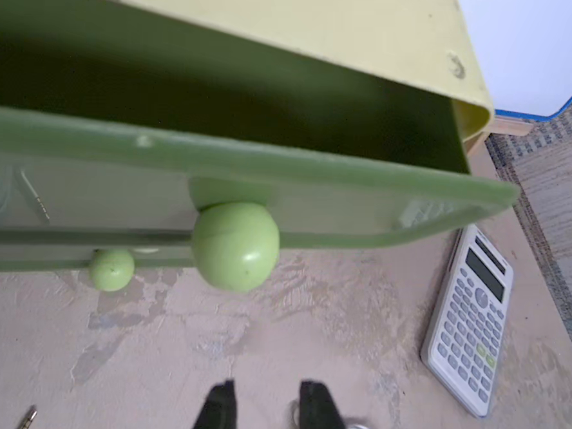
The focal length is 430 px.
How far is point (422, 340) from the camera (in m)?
0.39
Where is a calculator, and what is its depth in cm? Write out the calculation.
Location: (470, 319)
Edges: (453, 396), (483, 231)
Apparent size = √((483 - 453)² + (396 - 231)²) = 168 px
Actual size ≈ 17.3 cm
Distance from the camera = focal length · actual size / apparent size = 430 · 17.3 / 168 = 44.3 cm
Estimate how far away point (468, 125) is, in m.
0.16
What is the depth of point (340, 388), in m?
0.33
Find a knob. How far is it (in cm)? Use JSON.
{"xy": [236, 245], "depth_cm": 11.5}
